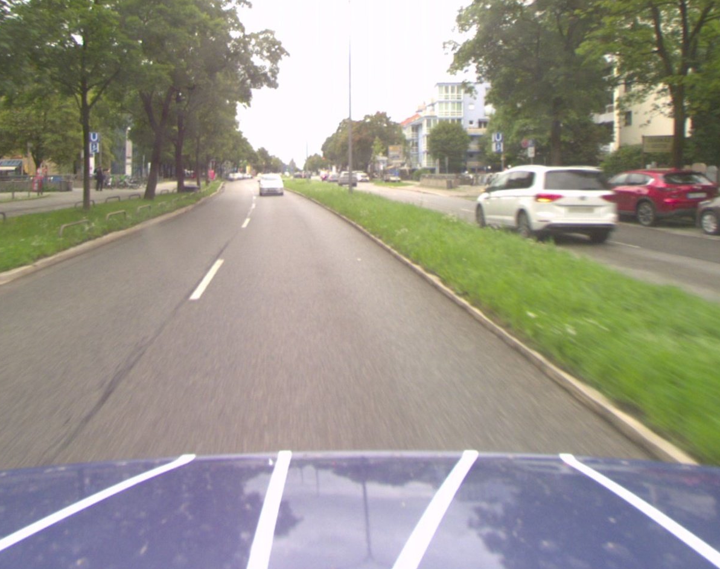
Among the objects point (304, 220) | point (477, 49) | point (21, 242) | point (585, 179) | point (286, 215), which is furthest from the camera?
point (477, 49)

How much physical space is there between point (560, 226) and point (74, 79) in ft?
49.0

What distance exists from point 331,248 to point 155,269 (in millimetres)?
3762

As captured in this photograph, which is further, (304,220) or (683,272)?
(304,220)

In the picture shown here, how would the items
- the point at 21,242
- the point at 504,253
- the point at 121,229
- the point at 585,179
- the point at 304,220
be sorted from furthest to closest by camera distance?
1. the point at 304,220
2. the point at 121,229
3. the point at 21,242
4. the point at 585,179
5. the point at 504,253

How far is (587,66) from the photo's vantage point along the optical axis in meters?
25.2

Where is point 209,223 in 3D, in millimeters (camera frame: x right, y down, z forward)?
(-5073, -1970, 17710)

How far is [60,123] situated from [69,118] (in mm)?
1318

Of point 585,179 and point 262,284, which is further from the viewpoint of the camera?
point 585,179

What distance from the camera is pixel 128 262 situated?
1006 cm

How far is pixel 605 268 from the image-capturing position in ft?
32.6

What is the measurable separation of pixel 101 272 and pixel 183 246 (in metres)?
3.29

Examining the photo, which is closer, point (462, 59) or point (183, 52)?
point (183, 52)

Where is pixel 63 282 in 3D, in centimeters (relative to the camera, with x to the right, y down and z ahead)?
(-475, 0, 836)

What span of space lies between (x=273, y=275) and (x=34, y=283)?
12.8ft

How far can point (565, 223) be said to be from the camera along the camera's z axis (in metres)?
10.7

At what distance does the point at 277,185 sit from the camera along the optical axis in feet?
118

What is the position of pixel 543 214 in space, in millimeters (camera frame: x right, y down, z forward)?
(3539, -1455, 11429)

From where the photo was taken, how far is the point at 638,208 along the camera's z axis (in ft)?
34.5

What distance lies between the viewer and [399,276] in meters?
8.72

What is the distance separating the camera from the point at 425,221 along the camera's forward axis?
13903 millimetres

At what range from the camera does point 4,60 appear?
8.56m

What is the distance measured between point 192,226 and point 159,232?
158 centimetres
